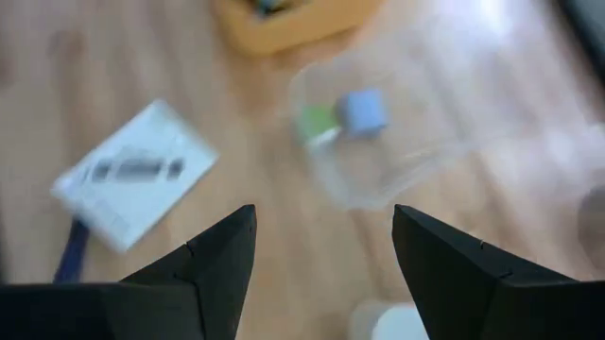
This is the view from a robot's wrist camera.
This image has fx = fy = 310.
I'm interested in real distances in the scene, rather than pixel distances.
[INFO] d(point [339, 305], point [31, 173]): 32 cm
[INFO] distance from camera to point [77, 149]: 30 cm
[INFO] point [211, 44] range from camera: 35 cm
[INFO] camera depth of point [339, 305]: 30 cm
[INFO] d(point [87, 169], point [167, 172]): 7 cm
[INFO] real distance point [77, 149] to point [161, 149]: 9 cm
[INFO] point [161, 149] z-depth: 29 cm
